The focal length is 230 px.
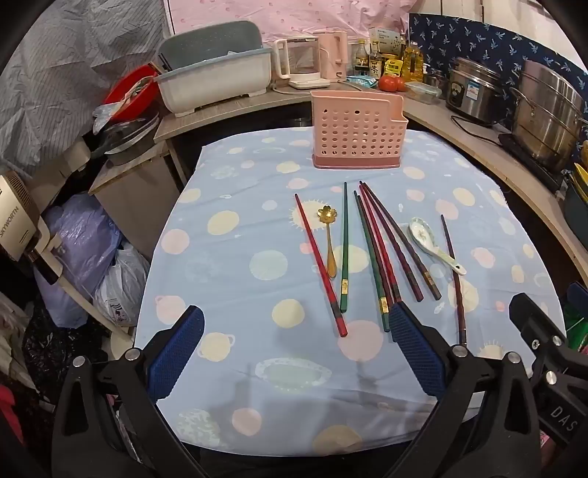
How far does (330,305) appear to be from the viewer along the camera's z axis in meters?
0.241

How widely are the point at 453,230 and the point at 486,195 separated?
0.195m

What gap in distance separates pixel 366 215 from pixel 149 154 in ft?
2.400

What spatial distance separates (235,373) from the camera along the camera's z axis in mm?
196

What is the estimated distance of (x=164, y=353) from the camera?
67 millimetres

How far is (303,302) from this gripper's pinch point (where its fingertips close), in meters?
0.123

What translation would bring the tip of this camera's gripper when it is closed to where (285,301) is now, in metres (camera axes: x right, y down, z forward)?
(-0.010, 0.037, 0.120)

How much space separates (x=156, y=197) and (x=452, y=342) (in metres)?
0.911

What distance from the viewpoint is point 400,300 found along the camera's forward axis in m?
0.233

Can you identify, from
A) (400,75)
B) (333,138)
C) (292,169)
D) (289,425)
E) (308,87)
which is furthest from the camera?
(400,75)

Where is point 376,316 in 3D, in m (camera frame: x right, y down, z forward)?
(0.091, 0.085, 0.229)

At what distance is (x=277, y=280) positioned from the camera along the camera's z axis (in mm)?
269

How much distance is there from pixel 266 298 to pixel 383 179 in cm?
30.5

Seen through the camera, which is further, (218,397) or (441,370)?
(218,397)

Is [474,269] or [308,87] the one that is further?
[308,87]

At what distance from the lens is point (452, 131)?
0.512 m

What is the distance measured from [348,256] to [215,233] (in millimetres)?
196

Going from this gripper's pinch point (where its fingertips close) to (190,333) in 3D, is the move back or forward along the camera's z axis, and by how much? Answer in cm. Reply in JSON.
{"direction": "back", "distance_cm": 4.0}

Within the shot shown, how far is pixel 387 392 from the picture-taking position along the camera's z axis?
0.561 ft

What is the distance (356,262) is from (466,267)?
0.554 feet

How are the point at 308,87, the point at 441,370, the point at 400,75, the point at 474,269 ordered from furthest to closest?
the point at 400,75 → the point at 308,87 → the point at 474,269 → the point at 441,370

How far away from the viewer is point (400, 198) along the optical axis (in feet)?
1.169

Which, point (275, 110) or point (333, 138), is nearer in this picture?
point (333, 138)

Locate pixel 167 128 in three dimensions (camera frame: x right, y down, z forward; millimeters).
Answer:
(-402, -348, 571)

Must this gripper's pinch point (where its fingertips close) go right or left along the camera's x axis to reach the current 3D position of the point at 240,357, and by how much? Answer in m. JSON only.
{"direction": "left", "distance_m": 0.056}

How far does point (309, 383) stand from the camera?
187 mm

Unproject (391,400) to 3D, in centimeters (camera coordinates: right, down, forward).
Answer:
(9.4, 15.7, 16.4)
